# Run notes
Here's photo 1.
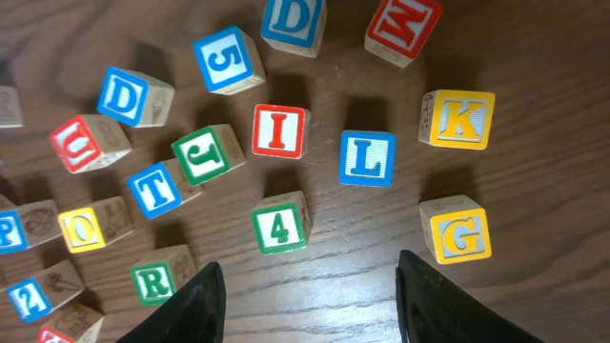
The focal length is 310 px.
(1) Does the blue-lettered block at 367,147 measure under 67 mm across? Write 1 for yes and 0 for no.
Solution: 1
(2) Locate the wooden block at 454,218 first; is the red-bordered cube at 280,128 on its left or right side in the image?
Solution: Left
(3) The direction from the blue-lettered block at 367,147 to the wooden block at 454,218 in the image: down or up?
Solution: Down
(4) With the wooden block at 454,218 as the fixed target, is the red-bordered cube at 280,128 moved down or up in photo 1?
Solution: Down
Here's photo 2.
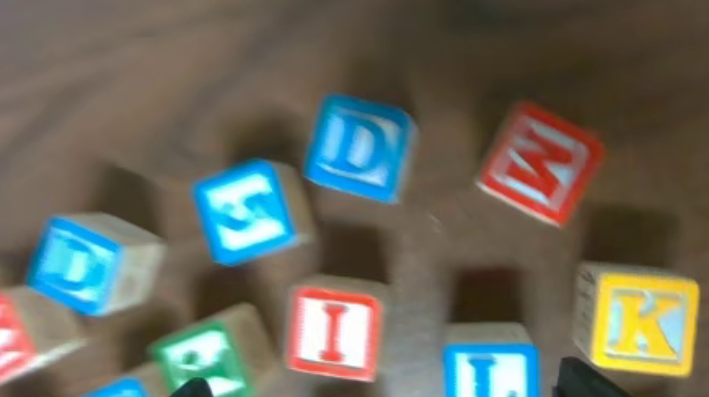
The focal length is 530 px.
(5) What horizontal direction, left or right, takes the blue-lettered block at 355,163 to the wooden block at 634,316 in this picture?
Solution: Right
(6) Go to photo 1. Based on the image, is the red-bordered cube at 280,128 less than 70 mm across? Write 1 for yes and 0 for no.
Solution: 1
